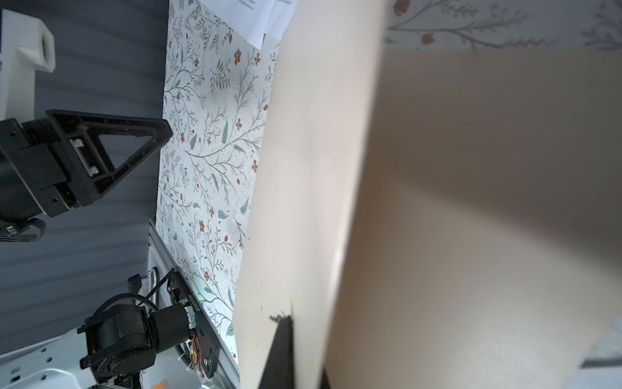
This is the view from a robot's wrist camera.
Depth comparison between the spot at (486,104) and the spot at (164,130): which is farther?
spot at (164,130)
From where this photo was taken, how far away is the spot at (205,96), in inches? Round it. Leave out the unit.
14
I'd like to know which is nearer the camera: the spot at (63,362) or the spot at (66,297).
spot at (63,362)
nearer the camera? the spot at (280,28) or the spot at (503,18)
spot at (503,18)
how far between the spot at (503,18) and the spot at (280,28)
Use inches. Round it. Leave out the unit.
7
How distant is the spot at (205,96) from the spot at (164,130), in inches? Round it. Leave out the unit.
7
